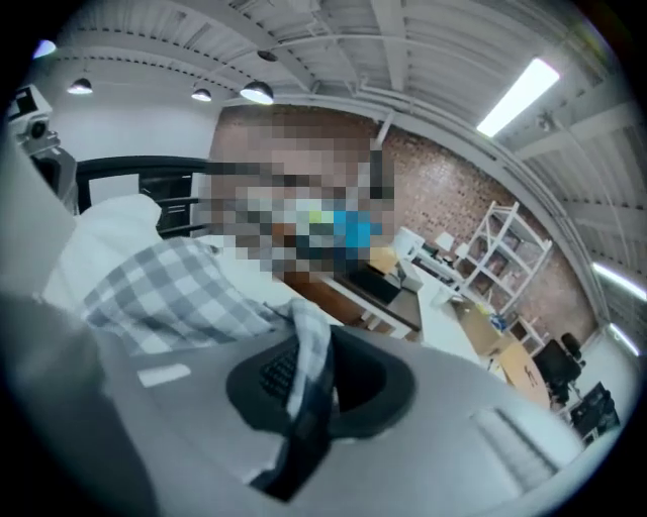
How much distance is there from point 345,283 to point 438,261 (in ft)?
5.944

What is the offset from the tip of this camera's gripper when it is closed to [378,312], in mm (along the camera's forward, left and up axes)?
(469, -225, -194)

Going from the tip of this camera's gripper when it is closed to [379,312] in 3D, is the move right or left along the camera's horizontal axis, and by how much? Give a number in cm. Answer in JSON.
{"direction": "right", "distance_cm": 22.9}

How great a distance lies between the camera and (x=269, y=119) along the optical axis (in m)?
2.982

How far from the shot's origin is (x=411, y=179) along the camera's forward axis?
2.166m

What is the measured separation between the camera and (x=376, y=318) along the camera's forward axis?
1350 millimetres

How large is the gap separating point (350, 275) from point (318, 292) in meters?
1.106

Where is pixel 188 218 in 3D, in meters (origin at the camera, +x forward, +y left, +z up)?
(4.818, 5.427, 1.319)

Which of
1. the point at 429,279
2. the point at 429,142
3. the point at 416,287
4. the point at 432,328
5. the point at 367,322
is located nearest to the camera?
the point at 432,328

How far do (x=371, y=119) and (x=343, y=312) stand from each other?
10.229ft

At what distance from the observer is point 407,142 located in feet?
6.640

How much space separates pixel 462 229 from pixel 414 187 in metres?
1.063

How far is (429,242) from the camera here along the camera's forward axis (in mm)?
2287

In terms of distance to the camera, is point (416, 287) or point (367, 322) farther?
point (367, 322)

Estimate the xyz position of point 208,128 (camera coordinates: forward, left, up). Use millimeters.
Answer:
(3706, 4101, 4358)

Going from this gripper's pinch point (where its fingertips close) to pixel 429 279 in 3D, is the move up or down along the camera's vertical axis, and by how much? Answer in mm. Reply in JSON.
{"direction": "down", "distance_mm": 149}

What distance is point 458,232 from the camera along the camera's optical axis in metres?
2.030

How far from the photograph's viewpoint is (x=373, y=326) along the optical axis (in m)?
1.362

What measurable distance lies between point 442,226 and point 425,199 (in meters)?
0.533

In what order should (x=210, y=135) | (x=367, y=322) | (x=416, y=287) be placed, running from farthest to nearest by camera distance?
1. (x=210, y=135)
2. (x=367, y=322)
3. (x=416, y=287)

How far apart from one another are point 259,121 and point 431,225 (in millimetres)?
4704

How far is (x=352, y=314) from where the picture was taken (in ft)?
5.025

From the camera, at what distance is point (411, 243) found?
3.225 feet

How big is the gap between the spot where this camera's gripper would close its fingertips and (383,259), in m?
0.530

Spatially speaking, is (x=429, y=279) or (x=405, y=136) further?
(x=405, y=136)

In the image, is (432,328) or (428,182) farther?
(428,182)

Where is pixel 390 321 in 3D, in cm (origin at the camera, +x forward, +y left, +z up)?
(56.6, -27.1, -28.8)
